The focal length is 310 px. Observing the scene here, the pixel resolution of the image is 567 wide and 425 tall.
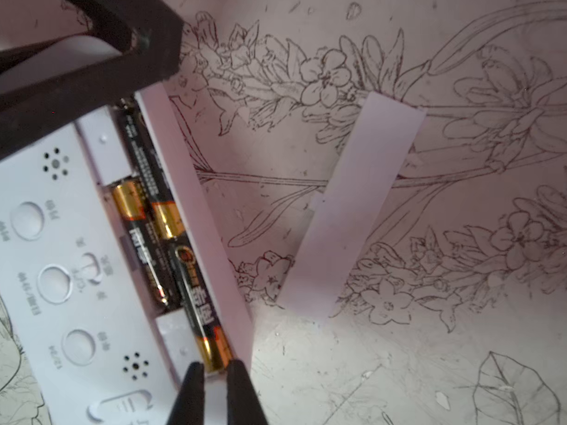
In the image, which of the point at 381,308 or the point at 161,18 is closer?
the point at 161,18

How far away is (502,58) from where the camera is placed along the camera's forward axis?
0.470 feet

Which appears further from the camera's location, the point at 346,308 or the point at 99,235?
the point at 346,308

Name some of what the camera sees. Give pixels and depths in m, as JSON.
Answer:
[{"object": "white battery cover", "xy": [351, 205], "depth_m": 0.143}]

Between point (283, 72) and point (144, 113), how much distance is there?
0.07 metres

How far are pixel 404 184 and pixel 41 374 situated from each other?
0.527ft

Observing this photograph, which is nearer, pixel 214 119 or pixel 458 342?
pixel 214 119

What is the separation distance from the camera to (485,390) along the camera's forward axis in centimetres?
16.3

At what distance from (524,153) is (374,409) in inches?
4.77

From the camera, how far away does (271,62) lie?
13.6cm

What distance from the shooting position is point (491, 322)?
0.16 metres

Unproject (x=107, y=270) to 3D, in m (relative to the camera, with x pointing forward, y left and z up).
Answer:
(0.095, 0.059, -0.018)

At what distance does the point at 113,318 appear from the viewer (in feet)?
0.32

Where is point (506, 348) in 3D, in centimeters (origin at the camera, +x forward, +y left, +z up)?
(16.1, -9.2, -5.4)

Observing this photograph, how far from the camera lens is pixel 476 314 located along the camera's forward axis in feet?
0.52

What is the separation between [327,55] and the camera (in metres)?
0.14

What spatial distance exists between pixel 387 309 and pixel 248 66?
0.388 feet

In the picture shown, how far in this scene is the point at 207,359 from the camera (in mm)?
104
